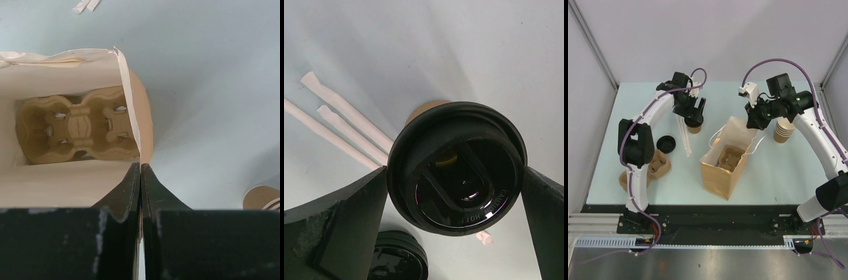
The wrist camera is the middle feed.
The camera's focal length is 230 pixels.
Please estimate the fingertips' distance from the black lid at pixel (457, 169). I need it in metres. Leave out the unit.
0.012

